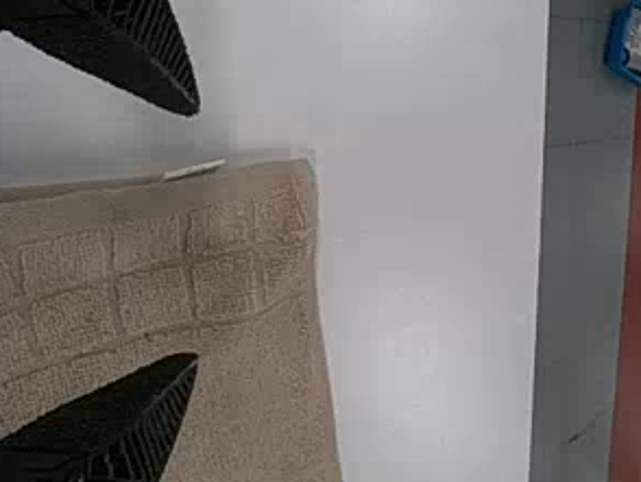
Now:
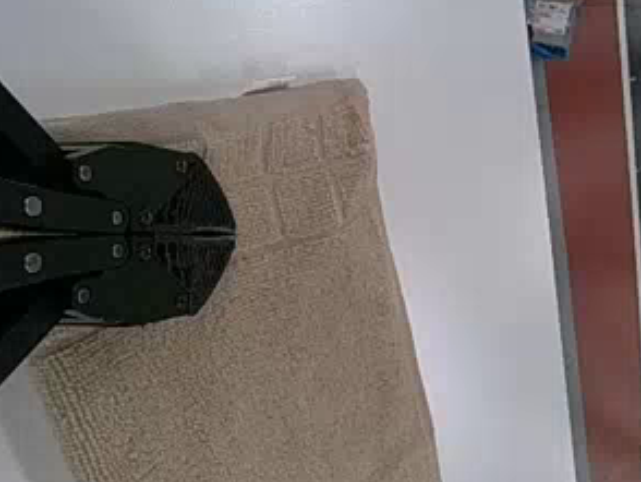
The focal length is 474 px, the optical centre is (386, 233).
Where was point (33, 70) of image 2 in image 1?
out of view
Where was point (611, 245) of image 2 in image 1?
out of view
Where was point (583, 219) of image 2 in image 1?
out of view
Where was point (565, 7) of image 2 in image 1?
out of view
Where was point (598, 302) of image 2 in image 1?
out of view
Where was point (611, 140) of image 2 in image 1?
out of view
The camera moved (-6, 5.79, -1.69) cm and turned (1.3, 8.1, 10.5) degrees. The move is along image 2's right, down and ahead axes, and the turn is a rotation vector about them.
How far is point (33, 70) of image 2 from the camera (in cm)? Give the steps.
Same point in image 1: out of view, so can't triangulate
Estimated depth ~ 15.3 cm
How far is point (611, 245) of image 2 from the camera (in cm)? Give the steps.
Same point in image 1: out of view, so can't triangulate
Estimated depth ~ 244.7 cm
